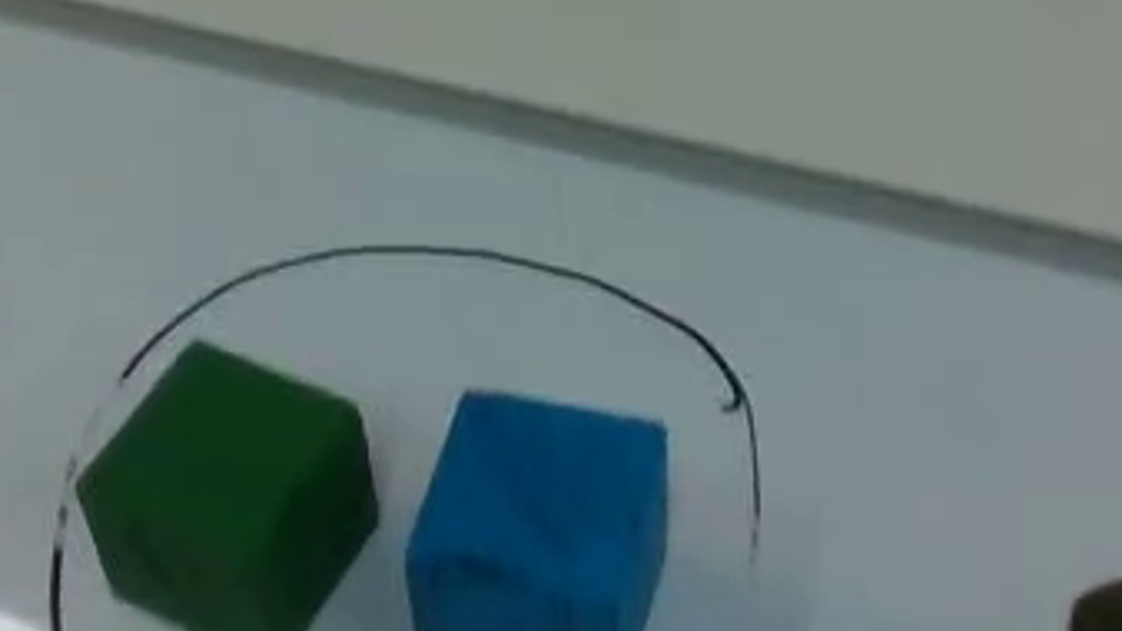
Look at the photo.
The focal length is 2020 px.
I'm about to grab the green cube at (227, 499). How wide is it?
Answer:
6.9 centimeters
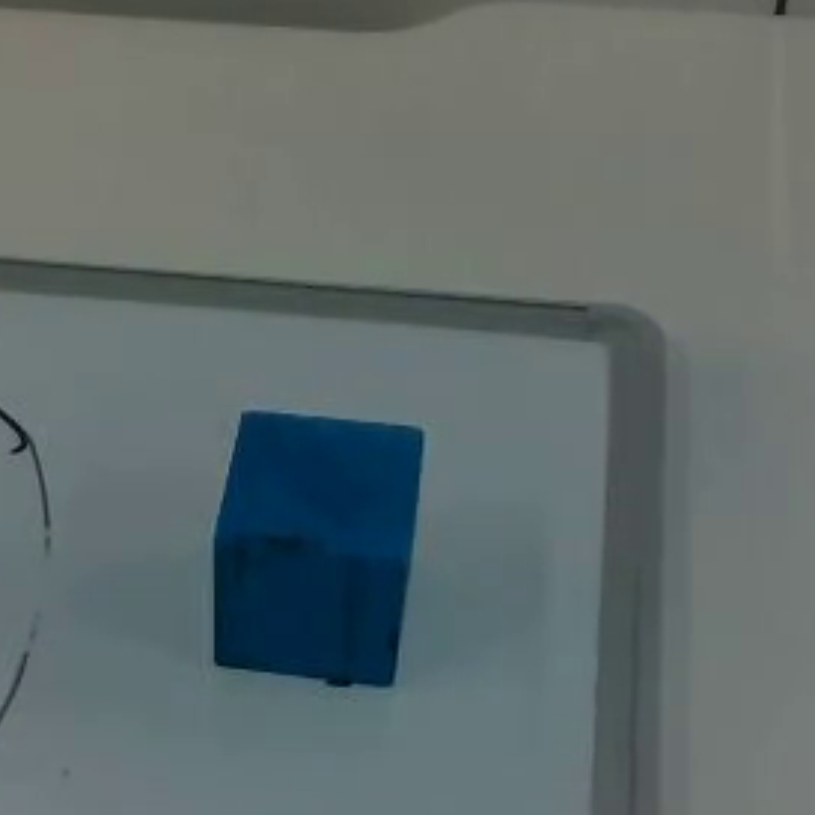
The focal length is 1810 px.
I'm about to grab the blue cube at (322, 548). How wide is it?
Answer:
4.9 centimeters
